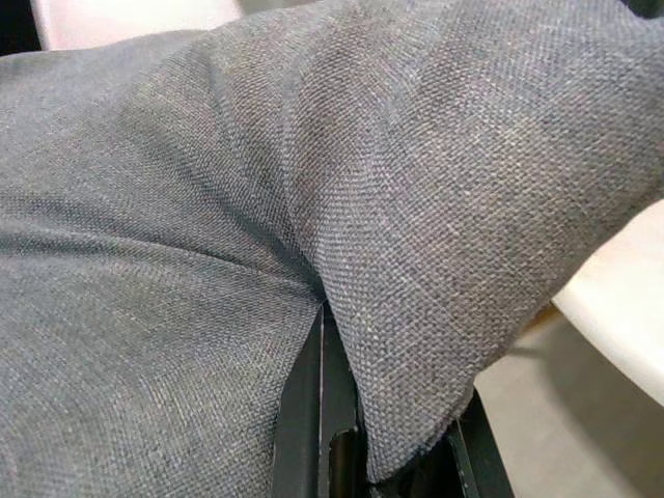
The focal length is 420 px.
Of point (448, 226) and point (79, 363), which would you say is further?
point (79, 363)

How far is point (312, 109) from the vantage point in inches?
3.54

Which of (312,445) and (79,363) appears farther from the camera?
(79,363)

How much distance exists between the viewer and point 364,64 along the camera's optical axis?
89 mm

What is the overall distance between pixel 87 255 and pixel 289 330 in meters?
0.057

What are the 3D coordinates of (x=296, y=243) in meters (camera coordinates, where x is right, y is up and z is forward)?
(-0.009, 0.000, 0.101)

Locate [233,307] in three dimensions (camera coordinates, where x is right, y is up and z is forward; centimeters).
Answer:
(-2.4, -1.5, 10.3)

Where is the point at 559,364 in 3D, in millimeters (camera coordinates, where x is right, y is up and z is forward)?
(431, -228, 795)

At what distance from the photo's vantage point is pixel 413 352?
2.51 inches

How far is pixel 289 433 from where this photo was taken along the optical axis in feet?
0.220

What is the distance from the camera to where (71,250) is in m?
0.111

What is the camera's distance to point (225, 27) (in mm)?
119

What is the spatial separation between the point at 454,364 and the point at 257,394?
43 mm

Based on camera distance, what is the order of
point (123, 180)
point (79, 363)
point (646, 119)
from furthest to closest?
point (123, 180) → point (79, 363) → point (646, 119)

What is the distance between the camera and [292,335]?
0.327ft

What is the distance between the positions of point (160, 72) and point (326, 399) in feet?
0.330

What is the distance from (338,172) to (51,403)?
71mm

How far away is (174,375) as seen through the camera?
88 mm

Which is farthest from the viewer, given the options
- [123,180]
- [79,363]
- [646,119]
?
[123,180]

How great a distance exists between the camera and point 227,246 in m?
0.110

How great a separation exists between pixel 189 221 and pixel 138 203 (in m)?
0.016

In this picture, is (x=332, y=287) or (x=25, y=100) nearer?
(x=332, y=287)
